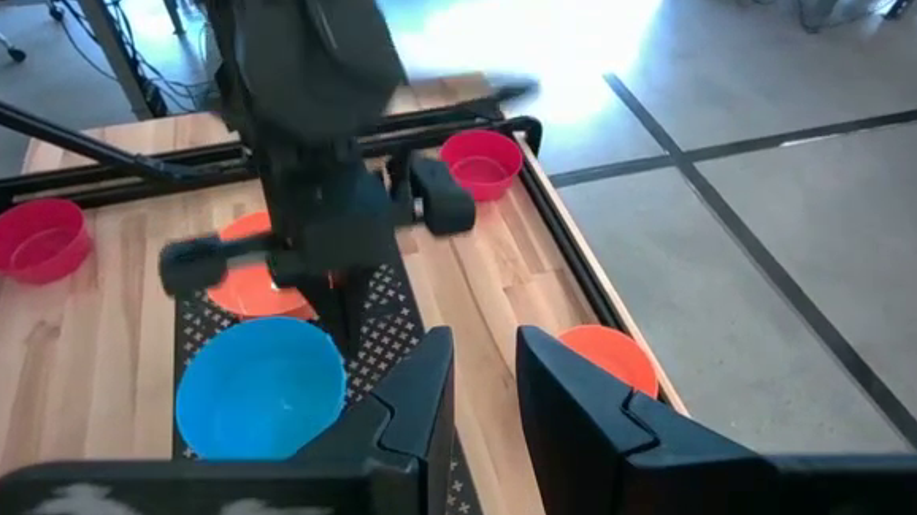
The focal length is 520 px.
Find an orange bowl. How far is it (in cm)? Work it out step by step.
Position in the image: (598, 343)
Endpoints: (575, 327), (658, 379)
Size in pixels = √((658 − 575)² + (379 − 327)²) = 98 px
Real size ≈ 10.2 cm
Depth = focal length × real size / size in pixels = 520 × 10.2 / 98 = 54.1 cm
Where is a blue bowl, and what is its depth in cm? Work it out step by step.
Position in the image: (264, 381)
Endpoints: (180, 388), (345, 388)
Size in pixels = 345 − 180 = 165 px
Real size ≈ 12.0 cm
Depth = focal length × real size / size in pixels = 520 × 12.0 / 165 = 37.8 cm
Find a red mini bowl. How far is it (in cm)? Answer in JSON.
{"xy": [34, 246], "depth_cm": 67.1}
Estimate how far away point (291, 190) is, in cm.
27.0
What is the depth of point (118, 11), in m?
1.573
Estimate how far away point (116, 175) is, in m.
0.752
